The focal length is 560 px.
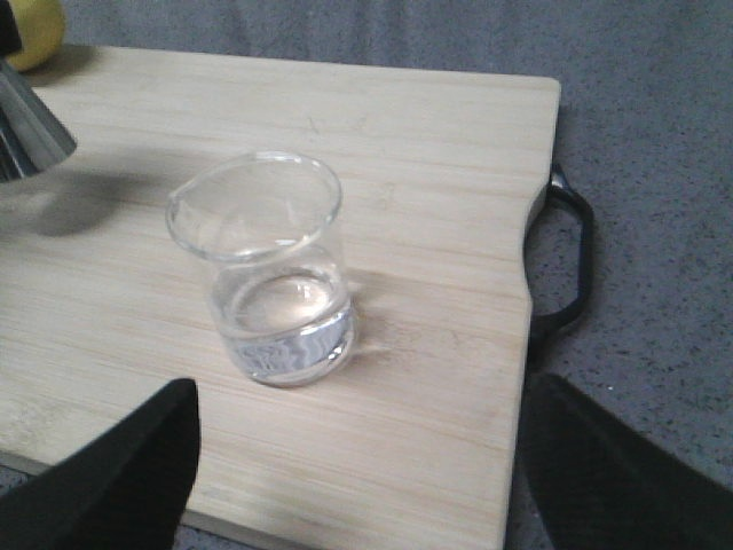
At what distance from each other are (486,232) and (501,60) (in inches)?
8.15

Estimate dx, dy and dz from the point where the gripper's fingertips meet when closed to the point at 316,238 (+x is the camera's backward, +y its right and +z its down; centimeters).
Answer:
(-3.0, -1.5, -3.8)

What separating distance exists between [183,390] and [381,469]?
0.08 metres

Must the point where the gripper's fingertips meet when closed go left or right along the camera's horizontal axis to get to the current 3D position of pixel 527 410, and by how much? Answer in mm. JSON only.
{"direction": "right", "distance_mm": 32}

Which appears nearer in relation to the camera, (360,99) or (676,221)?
(676,221)

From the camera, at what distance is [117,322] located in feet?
0.69

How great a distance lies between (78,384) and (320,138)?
16.6 cm

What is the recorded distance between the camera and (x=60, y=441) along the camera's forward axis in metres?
0.17

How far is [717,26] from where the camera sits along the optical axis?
0.40 meters

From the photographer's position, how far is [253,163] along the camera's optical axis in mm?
173

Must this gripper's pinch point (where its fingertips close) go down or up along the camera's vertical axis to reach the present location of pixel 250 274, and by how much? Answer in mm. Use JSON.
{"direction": "up", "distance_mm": 29}

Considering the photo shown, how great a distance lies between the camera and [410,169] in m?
0.27

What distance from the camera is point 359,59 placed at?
40.6cm

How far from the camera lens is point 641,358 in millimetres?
205

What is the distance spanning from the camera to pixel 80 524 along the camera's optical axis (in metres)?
0.07

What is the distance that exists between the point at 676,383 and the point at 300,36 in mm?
368

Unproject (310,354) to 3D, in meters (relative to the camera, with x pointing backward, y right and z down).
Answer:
(-0.177, -0.019, 0.029)

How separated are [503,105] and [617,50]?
138 millimetres

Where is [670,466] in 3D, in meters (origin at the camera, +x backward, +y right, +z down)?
(-0.081, 0.043, 0.029)

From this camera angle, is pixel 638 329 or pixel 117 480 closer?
pixel 117 480

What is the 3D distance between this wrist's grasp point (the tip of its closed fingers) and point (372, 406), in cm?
6.0

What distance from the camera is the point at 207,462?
16.6cm

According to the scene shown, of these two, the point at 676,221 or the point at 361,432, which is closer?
the point at 361,432

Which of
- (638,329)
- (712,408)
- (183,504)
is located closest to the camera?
(183,504)

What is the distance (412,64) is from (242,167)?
0.841ft

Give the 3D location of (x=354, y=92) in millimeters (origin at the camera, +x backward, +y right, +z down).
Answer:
(-329, -9, -100)

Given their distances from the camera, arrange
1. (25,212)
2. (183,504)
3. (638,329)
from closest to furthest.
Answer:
1. (183,504)
2. (638,329)
3. (25,212)
